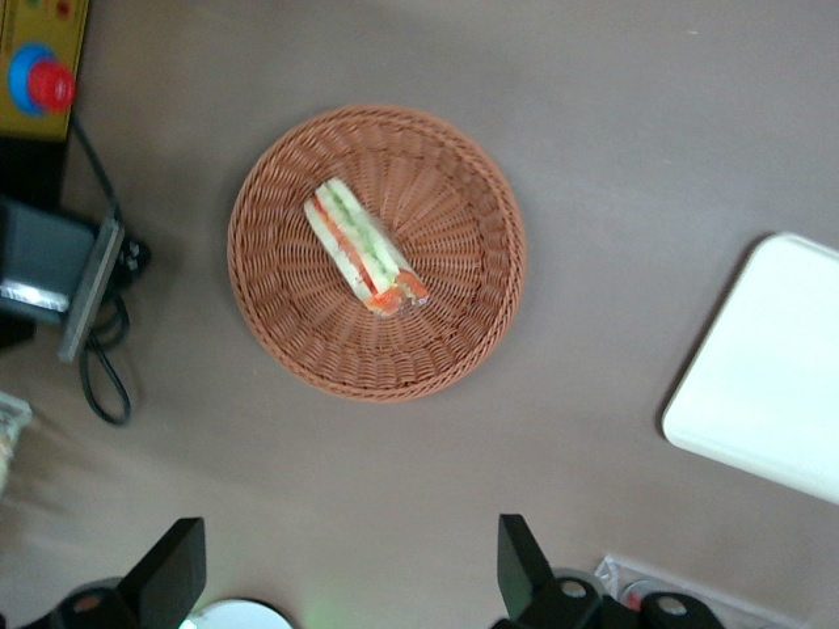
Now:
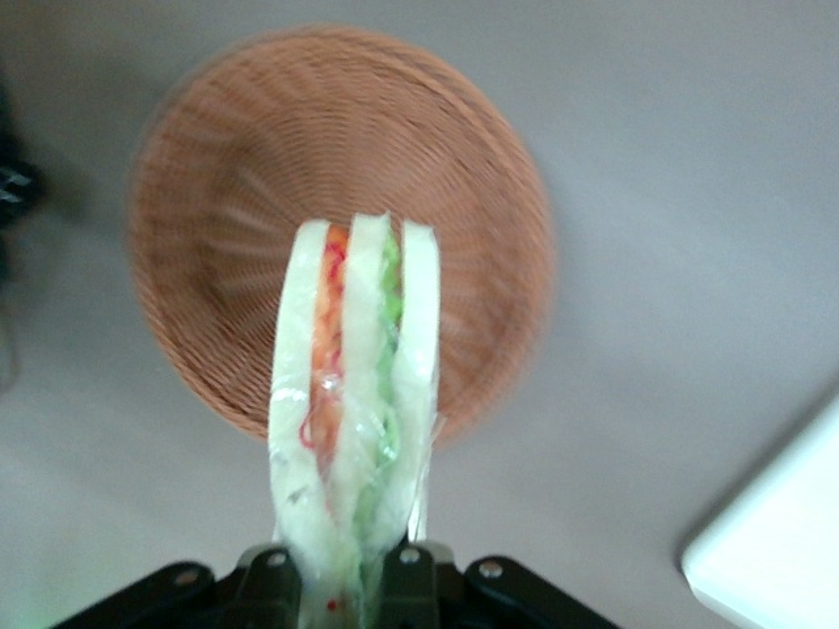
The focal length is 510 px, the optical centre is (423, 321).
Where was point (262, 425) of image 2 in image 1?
[347, 387]
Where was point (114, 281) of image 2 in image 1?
[211, 311]
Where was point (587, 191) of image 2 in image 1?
[538, 179]
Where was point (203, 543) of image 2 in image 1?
[306, 502]
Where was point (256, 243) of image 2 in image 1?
[316, 260]
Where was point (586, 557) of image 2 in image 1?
[594, 442]
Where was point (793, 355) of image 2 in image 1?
[699, 262]
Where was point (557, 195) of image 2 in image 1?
[518, 186]
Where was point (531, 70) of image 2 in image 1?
[484, 106]
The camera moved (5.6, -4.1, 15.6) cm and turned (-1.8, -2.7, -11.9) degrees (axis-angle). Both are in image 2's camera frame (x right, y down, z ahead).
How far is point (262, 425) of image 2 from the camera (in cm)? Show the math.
In image 1: (347, 387)
Lens distortion: small
With the camera's turn undone = (347, 387) rotated by (1.8, 2.7, 11.9) degrees = (361, 356)
Parallax in x = 361 - 262 = 99 px
Pixels from centre = 361 - 423 = -62 px
Depth = (focal length × move right - pixels from centre × move ahead) / parallax = (510 × 5.6 - (-62) × 15.6) / 99 = (2856 - (-967.2)) / 99 = 3823.2 / 99 = 38.6 cm
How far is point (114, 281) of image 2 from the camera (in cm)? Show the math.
In image 1: (211, 311)
Lens distortion: small
With the camera's turn undone = (211, 311) rotated by (1.8, 2.7, 11.9) degrees = (246, 255)
Parallax in x = 246 - 114 = 132 px
Pixels from centre = 246 - 423 = -177 px
Depth = (focal length × move right - pixels from centre × move ahead) / parallax = (510 × 5.6 - (-177) × 15.6) / 132 = (2856 - (-2761.2)) / 132 = 5617.2 / 132 = 42.6 cm
